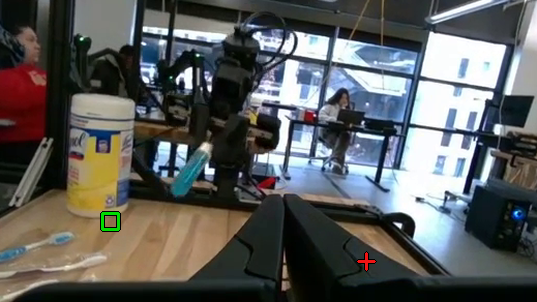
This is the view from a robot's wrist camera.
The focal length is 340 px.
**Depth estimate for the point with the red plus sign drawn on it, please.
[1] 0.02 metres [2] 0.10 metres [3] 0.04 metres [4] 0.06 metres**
4

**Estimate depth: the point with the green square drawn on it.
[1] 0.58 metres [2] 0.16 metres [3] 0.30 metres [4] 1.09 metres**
1

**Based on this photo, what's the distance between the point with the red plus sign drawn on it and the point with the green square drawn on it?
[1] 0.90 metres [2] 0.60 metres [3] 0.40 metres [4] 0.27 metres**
2

